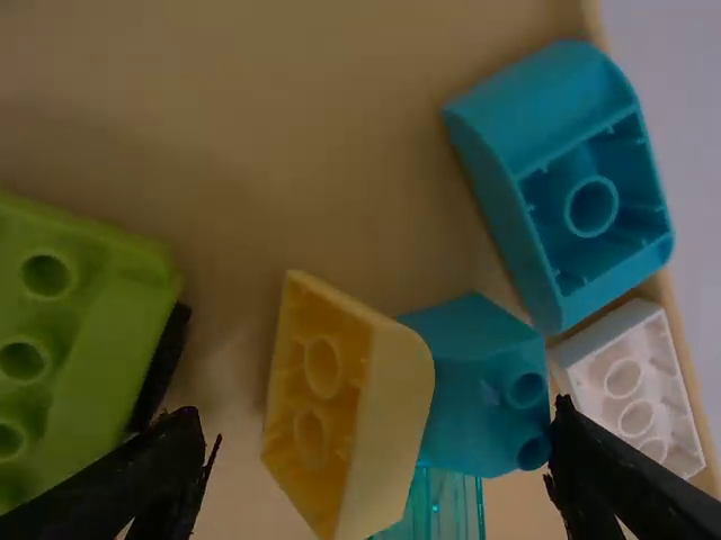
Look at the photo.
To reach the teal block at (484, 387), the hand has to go right.
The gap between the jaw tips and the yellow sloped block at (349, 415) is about 0.7 in.
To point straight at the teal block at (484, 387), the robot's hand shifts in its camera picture up.
